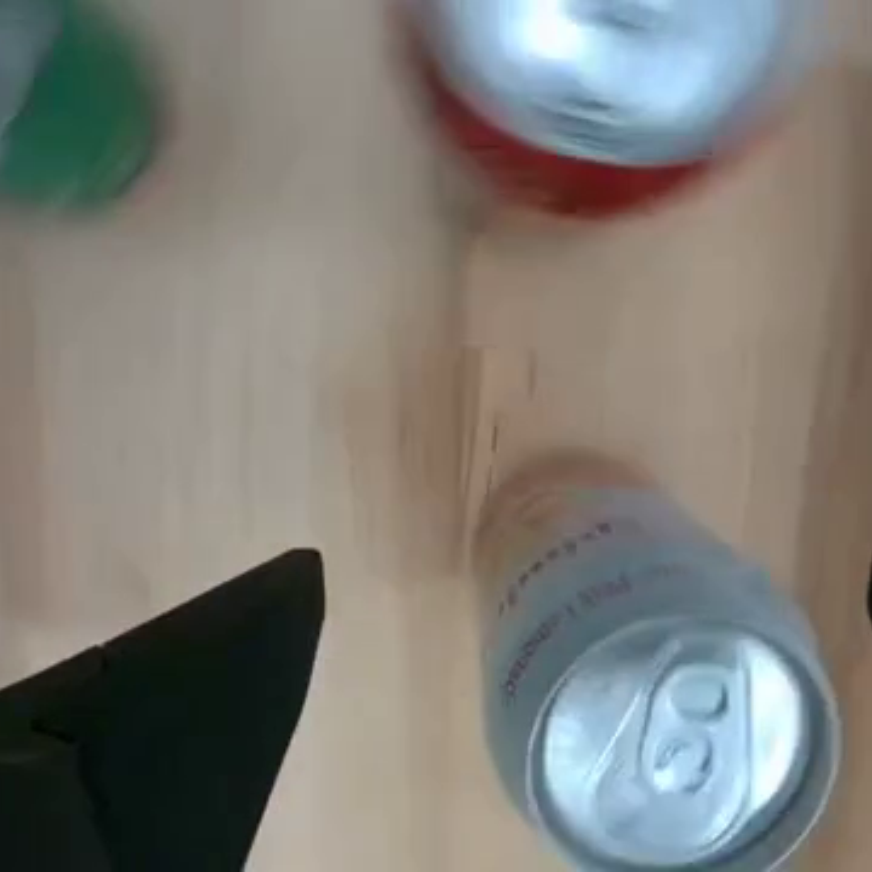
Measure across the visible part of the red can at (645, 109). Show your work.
Actual span: about 4.9 cm
Endpoints: (434, 109), (769, 109)
Span in the image = 769 - 434 = 335 px
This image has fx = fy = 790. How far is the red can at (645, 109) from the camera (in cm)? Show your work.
Distance = focal length * actual span / span in the image = 790 * 4.9 / 335 = 11.6 cm
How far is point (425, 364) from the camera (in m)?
0.233
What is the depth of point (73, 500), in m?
0.229
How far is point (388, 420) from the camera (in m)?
0.234
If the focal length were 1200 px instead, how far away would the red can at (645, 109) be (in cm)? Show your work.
Distance = focal length * actual span / span in the image = 1200 * 4.9 / 335 = 17.6 cm
